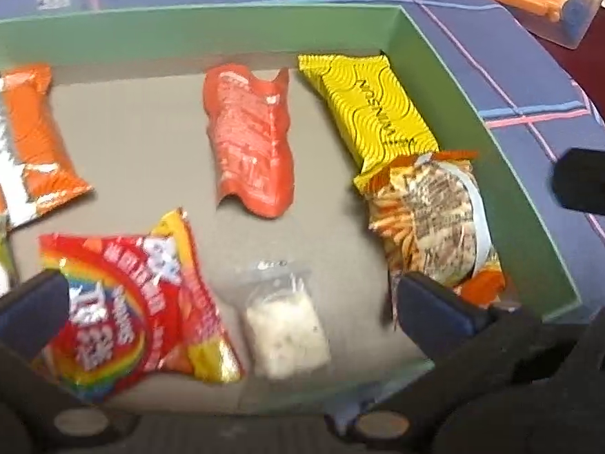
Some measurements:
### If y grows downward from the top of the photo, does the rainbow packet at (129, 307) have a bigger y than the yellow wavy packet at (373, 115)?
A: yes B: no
A

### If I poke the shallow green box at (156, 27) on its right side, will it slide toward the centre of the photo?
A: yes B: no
B

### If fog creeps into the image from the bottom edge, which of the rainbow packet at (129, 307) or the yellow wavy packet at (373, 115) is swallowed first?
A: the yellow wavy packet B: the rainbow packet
B

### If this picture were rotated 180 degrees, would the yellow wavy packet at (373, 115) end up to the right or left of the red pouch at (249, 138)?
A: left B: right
A

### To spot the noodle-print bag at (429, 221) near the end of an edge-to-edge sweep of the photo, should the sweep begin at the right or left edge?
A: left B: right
A

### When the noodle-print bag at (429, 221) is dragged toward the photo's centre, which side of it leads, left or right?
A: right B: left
B

